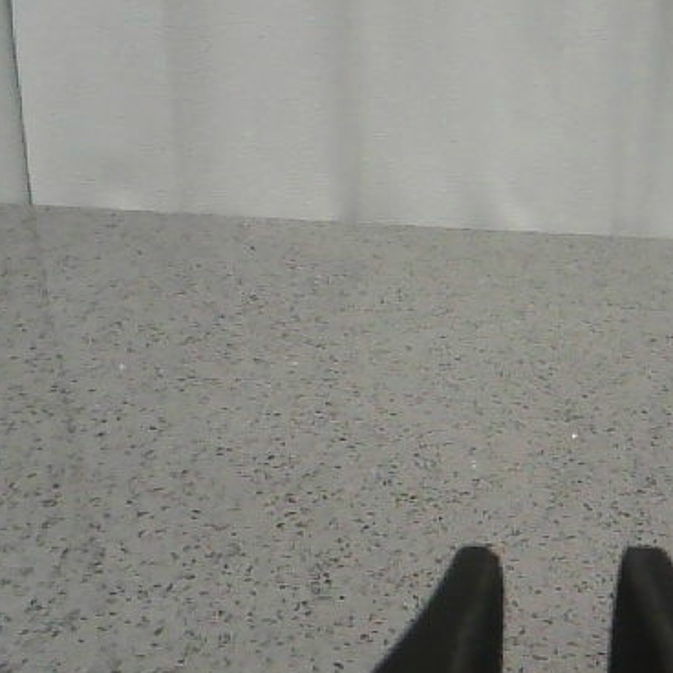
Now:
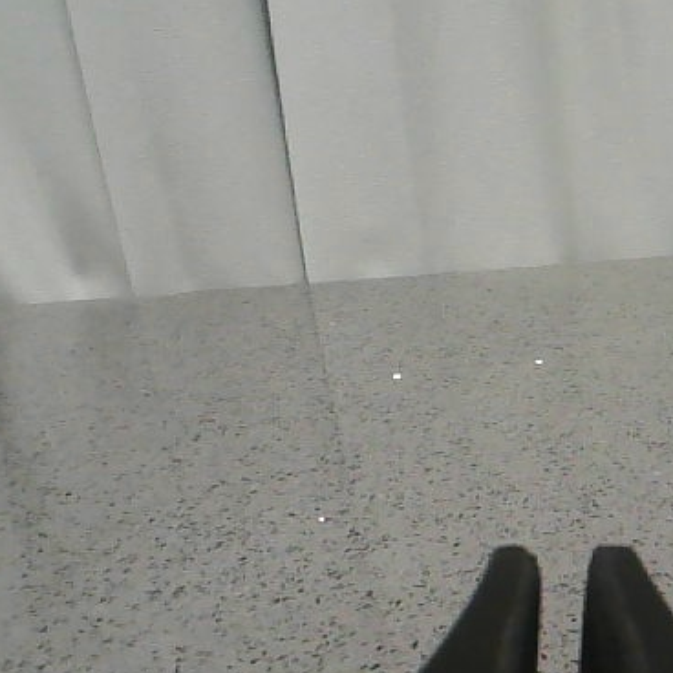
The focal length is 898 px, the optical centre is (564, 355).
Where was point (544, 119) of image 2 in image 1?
[334, 60]
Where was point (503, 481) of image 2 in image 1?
[228, 538]
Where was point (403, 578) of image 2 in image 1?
out of view
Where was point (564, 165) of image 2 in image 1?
[353, 114]
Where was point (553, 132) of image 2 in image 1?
[343, 76]
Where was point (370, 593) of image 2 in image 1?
out of view
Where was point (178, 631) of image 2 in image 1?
out of view
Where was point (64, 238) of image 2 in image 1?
out of view
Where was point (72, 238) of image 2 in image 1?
out of view
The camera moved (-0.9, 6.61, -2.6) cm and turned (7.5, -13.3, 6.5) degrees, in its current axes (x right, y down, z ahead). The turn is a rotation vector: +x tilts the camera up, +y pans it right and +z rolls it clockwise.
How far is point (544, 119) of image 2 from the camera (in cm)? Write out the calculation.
Same point in image 1: (334, 60)
Lens distortion: small
Corrected for the turn = (334, 60) rotated by (-7.5, 13.3, -6.5) degrees = (528, 208)
Parallax in y = 208 − 119 = 89 px
Pixels from centre = 208 − 355 = -147 px
Depth = (focal length × move down − pixels from centre × move ahead) ÷ parallax = (898 × 6.61 − (-147) × (-2.6)) ÷ 89 = (5935.78 − 382.2) ÷ 89 = 5553.58 ÷ 89 = 62.4 cm
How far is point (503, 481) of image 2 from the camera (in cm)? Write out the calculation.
Same point in image 1: (228, 538)
Lens distortion: small
Corrected for the turn = (228, 538) rotated by (-7.5, 13.3, -6.5) degrees = (471, 676)
Parallax in y = 676 − 481 = 195 px
Pixels from centre = 676 − 355 = 321 px
Depth = (focal length × move down − pixels from centre × move ahead) ÷ parallax = (898 × 6.61 − 321 × (-2.6)) ÷ 195 = (5935.78 − (-834.6)) ÷ 195 = 6770.38 ÷ 195 = 34.7 cm
